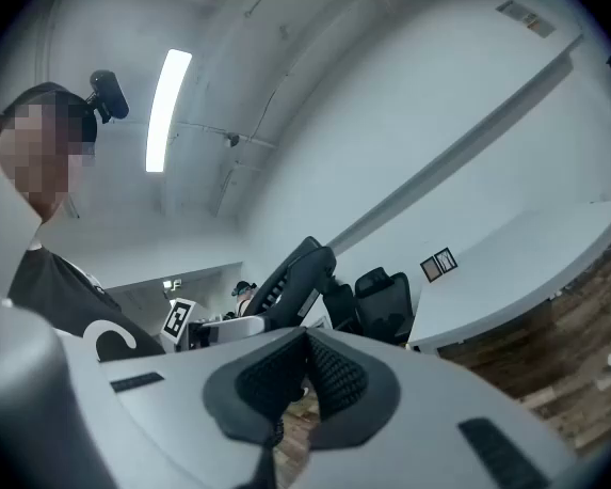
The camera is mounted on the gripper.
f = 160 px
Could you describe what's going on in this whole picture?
A wide, fisheye view looks up from a gripper in a plain white room with a wooden floor. A person in a dark shirt, with their face pixelated and a device on their head, is at the left. Dark office chairs stand in the middle, and a white surface curves along the right.

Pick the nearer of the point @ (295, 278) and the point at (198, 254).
the point @ (295, 278)

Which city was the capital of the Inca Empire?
Cusco, in present-day Peru, was the capital of the Inca Empire.

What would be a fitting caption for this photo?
A gripper's fisheye view of a white room with office chairs and a person wearing head-mounted gear.

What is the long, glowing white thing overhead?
It's a ceiling light.

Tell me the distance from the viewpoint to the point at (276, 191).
7.0 feet

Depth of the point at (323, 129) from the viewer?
5.0 feet

